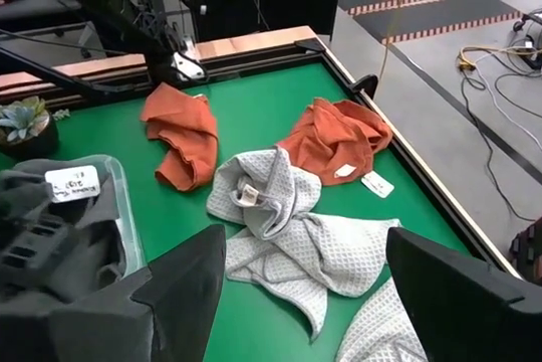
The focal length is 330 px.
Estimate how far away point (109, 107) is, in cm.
67.6
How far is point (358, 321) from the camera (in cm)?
41.2
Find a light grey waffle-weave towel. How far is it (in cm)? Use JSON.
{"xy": [379, 340], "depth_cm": 37.9}
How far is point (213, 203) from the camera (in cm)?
50.5
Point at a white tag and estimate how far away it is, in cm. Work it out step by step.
Location: (74, 181)
Edge pixels: (69, 168), (76, 199)
Size in pixels = √((76 − 69)² + (199 − 168)²) = 32 px
Physical size ≈ 3.5 cm
Depth = focal length × physical size / size in pixels = 330 × 3.5 / 32 = 36.1 cm
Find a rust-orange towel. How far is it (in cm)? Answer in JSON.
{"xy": [177, 115], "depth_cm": 59.2}
